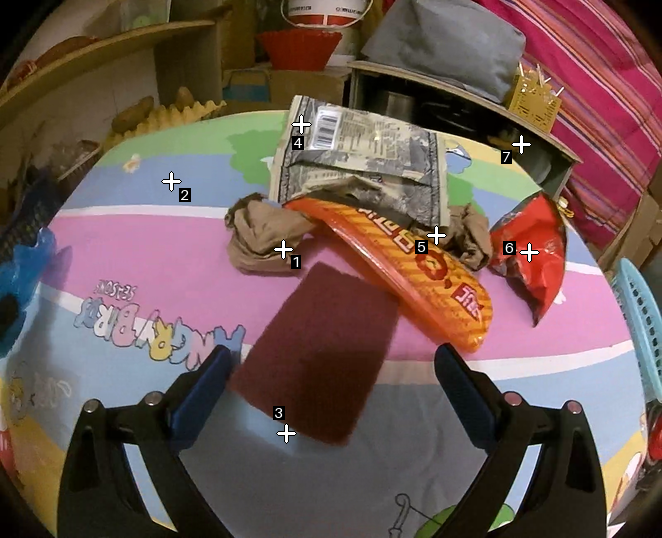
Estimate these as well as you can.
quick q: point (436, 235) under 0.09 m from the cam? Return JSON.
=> {"answer": false}
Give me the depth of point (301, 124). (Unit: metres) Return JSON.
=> {"answer_m": 0.168}
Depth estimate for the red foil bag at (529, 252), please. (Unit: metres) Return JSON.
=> {"answer_m": 0.140}
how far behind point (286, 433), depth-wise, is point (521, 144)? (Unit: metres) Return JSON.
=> {"answer_m": 0.529}
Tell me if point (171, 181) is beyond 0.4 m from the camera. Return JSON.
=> {"answer": false}
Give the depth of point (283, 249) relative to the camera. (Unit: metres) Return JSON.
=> {"answer_m": 0.137}
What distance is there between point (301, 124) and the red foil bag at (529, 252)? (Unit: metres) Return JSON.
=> {"answer_m": 0.191}
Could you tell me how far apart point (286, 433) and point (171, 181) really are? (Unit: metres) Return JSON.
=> {"answer_m": 0.244}
